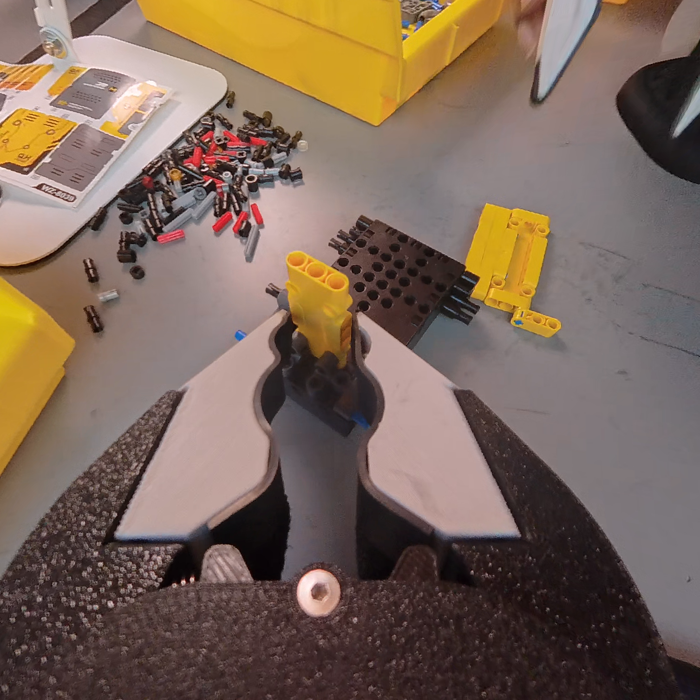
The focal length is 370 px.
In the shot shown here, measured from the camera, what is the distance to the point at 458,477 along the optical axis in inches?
2.94

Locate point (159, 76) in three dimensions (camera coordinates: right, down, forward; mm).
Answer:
(-157, -224, 301)

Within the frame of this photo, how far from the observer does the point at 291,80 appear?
29.6 cm

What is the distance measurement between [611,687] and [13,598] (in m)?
0.082

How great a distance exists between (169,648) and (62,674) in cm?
1.2

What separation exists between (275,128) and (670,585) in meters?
0.334

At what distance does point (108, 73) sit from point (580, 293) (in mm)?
368

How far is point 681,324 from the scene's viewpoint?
0.214 meters

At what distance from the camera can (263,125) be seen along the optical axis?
280mm

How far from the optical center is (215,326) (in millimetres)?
201

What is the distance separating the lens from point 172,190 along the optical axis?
24.6cm

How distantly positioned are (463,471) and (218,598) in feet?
0.161

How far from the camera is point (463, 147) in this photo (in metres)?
0.277

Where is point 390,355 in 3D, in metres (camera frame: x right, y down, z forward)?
(0.011, 0.002, 0.111)

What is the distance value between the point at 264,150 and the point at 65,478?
233 millimetres

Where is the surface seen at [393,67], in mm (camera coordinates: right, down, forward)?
(25, -177, 239)

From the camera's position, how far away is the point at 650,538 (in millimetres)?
164

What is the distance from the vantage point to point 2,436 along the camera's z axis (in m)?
0.137
